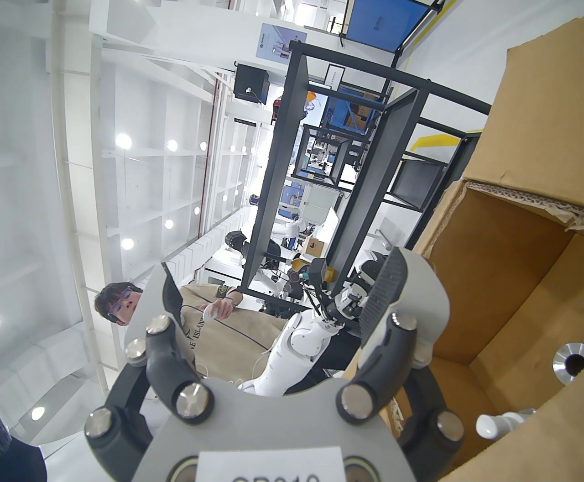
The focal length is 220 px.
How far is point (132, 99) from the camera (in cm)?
319.2
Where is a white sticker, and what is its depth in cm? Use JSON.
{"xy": [321, 464], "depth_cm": 4.4}
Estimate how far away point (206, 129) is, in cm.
471.8
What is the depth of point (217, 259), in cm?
533.0
